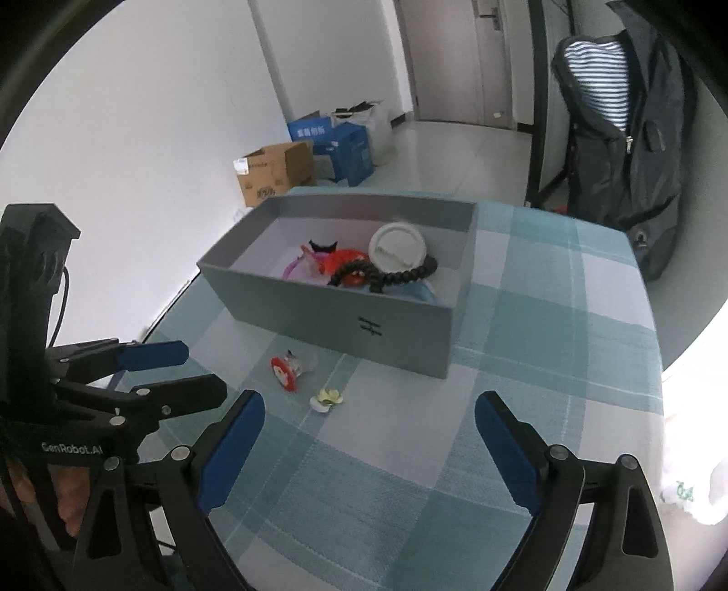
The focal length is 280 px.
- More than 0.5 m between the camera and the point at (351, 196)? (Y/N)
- N
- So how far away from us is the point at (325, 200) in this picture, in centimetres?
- 21.0 cm
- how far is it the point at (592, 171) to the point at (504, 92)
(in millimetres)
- 2048 mm
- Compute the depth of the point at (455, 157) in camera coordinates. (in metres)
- 1.353 m
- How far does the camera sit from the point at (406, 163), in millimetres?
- 1353 mm
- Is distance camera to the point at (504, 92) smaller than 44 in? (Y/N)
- N
